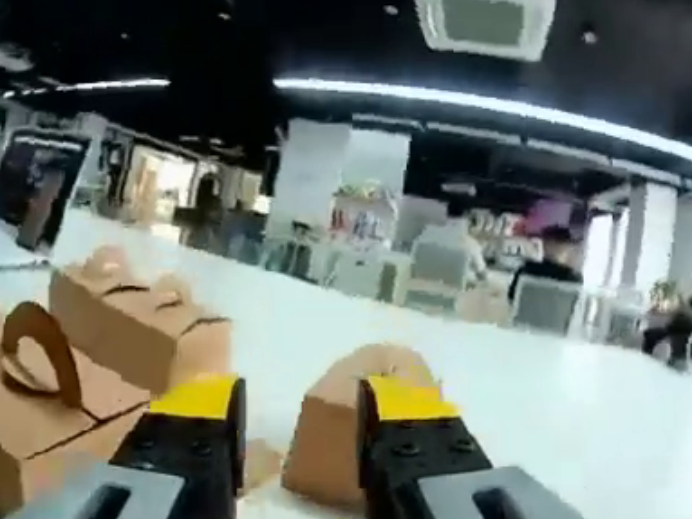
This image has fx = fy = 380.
1. please estimate depth for the spot at (432,319)
Reply in plain English.
Its depth is about 1.02 m.
2. please estimate depth for the spot at (378,188)
Reply in plain English.
Its depth is about 4.10 m.
3. please estimate depth for the spot at (584,11)
Reply in plain English.
Its depth is about 1.77 m.
4. please estimate depth for the spot at (533,266)
Reply in plain English.
Its depth is about 2.24 m.
5. please estimate depth for the spot at (551,471)
Reply in plain English.
Its depth is about 0.31 m.
6. please estimate depth for the spot at (87,230)
Reply in plain English.
Its depth is about 1.00 m.
7. Now find how far the spot at (26,80) is from the spot at (584,11). Reply in plain English.
Around 6.55 m, point to point.
